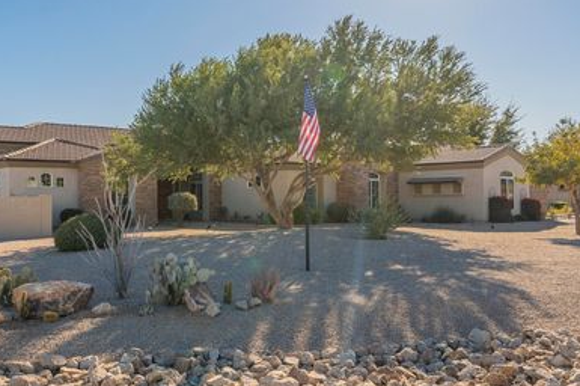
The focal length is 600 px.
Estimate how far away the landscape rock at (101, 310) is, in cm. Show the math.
Edge pixels: (90, 312), (115, 307)
Physical span: about 33.6 cm
Span in the image = sqrt((115 - 90)^2 + (312 - 307)^2) = 25 px
Distance = focal length * physical span / span in the image = 600 * 33.6 / 25 = 806.4 cm
